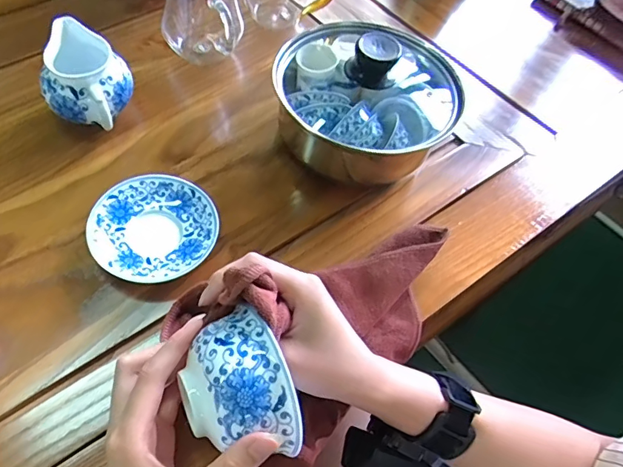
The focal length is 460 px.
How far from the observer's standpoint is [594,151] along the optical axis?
0.679 metres

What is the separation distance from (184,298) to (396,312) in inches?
6.57

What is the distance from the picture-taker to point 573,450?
1.133 ft

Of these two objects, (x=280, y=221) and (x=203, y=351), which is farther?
(x=280, y=221)

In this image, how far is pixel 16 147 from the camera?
1.345 ft

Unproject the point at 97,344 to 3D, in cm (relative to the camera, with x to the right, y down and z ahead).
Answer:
(-15.8, 8.2, 31.7)

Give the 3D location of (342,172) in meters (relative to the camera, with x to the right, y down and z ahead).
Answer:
(0.026, -0.054, 0.431)

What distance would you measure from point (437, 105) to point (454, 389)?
46.6cm

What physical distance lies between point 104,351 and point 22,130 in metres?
0.250

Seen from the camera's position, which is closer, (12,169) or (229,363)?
(229,363)

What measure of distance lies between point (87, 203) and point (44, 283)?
8.4 cm

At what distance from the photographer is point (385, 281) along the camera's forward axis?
36.8 centimetres

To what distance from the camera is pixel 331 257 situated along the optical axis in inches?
15.67

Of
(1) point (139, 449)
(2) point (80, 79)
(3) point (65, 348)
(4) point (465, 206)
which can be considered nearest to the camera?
(1) point (139, 449)

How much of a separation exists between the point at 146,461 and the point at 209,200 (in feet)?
0.709

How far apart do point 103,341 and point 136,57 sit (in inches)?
13.02

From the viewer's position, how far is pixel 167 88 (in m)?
0.518

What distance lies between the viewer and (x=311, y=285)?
28.5 cm

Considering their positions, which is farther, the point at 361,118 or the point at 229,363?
the point at 361,118

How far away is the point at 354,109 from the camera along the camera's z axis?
40.7 cm

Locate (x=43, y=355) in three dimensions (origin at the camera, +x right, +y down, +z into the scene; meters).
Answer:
(-0.195, 0.089, 0.307)

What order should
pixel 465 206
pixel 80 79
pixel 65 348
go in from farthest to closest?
pixel 465 206 → pixel 80 79 → pixel 65 348

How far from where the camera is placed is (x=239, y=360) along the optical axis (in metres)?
0.232
